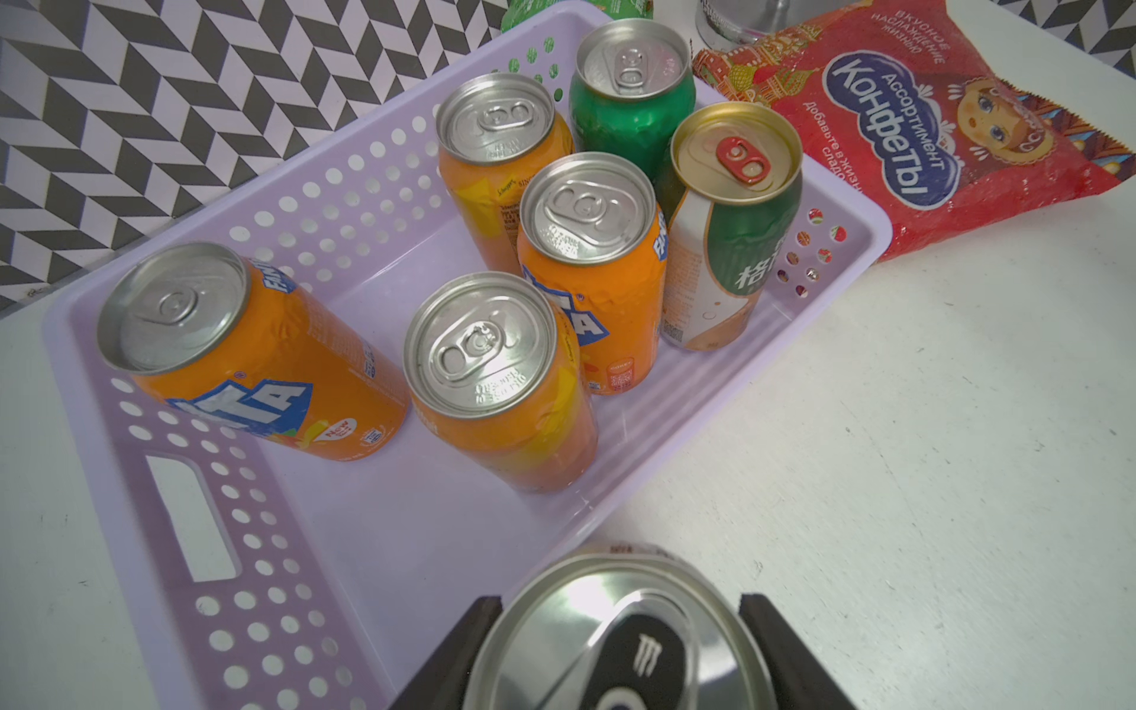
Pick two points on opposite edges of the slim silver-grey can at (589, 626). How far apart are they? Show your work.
Real size ≈ 4.6 cm
Opposite edges: (493, 626), (745, 626)
Size in pixels = 745 - 493 = 252 px
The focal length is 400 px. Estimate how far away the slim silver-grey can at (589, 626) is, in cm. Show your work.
Depth = focal length × real size / size in pixels = 400 × 4.6 / 252 = 7.3 cm
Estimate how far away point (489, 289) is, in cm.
15.0
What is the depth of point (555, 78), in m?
0.289
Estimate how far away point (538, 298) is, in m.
0.149
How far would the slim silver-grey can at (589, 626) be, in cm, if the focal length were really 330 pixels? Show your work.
Depth = focal length × real size / size in pixels = 330 × 4.6 / 252 = 6.0 cm
